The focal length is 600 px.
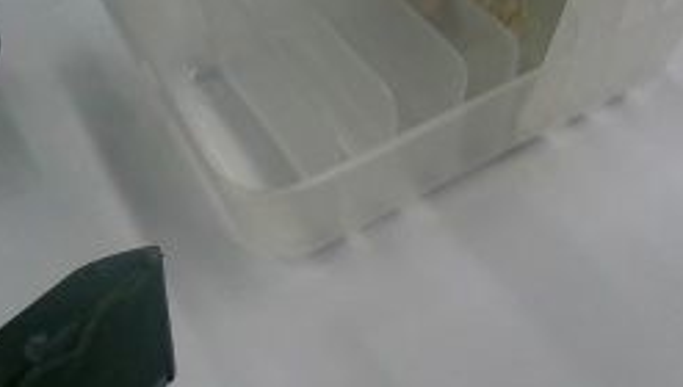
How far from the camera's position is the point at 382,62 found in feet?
0.83

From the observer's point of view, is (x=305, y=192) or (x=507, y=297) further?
(x=507, y=297)

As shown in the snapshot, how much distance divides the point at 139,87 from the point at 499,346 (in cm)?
20.8

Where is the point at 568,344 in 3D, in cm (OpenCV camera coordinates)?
(7.9, 5.2, 20.0)

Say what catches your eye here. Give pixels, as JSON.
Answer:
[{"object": "rack", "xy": [385, 73]}]

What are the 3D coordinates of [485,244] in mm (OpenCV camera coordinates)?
(56, 20, 229)

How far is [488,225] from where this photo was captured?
0.23 metres

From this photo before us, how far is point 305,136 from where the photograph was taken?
0.27 m

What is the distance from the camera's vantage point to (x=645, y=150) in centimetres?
25.2

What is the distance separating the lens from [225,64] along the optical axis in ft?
0.98

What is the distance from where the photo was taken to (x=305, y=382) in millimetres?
200

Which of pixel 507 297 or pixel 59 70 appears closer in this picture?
pixel 507 297

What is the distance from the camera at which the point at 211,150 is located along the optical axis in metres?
0.27

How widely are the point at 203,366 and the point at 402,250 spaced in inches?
3.29

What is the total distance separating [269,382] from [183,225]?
78mm

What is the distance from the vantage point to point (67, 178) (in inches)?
10.55

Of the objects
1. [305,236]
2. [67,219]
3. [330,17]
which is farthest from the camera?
[330,17]
